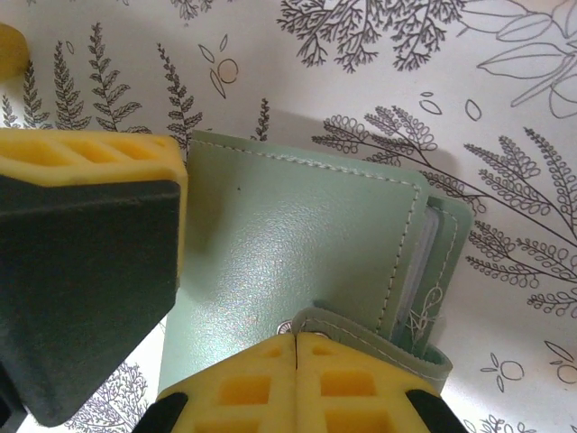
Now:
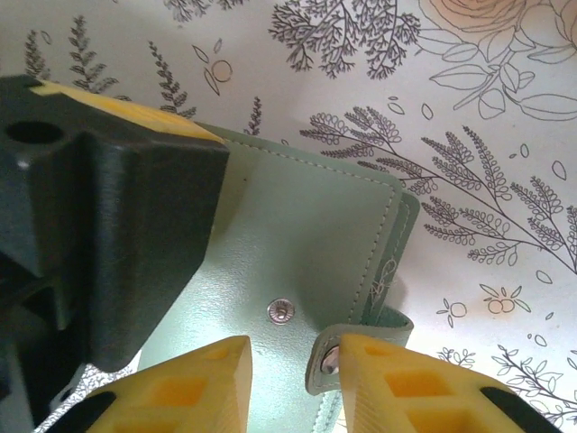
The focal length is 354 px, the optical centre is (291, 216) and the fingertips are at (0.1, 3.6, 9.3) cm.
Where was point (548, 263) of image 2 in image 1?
out of view
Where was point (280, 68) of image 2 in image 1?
[290, 63]
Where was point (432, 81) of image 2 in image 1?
[481, 70]
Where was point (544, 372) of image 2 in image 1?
out of view
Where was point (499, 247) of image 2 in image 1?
[575, 294]
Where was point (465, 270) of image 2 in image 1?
[523, 320]
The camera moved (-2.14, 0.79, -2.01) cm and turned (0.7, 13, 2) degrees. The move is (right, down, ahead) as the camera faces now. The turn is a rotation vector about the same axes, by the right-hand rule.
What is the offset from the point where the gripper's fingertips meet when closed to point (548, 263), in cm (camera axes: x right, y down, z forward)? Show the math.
Same point in image 1: out of view, so can't triangulate
Depth ≈ 12.1 cm
Right of the camera ≈ 9.0 cm
Down from the camera ≈ 1.7 cm
From the fingertips = (right, down, depth) - fingertips = (9.0, 1.7, 12.1) - (0.1, 3.6, 9.3) = (8.9, -1.9, 2.8) cm
Between the fingers? no
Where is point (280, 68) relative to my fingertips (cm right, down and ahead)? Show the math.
Same point in image 1: (290, 63)
Lens distortion: small
Corrected for the turn = (290, 63) rotated by (-0.7, -13, -2) degrees = (203, 65)
Shift in x = 203 - 280 = -77 px
Pixels from centre = 203 - 291 = -88 px
Depth = (focal length × move right - pixels from centre × move ahead) / shift = (354 × (-2.14) - (-88) × (-2.01)) / (-77) = (-757.56 - 176.88) / (-77) = -934.44 / (-77) = 12.1 cm
Right of the camera = (x - centre x) × depth / focal length = (280 - 291) × 12.1 / 354 = -0.4 cm
Down from the camera = (y - centre y) × depth / focal length = (68 - 216) × 12.1 / 354 = -5.1 cm
From the fingertips = (right, down, depth) - fingertips = (-0.4, -5.1, 12.1) - (0.1, 3.6, 9.3) = (-0.5, -8.7, 2.8) cm
Between the fingers? no
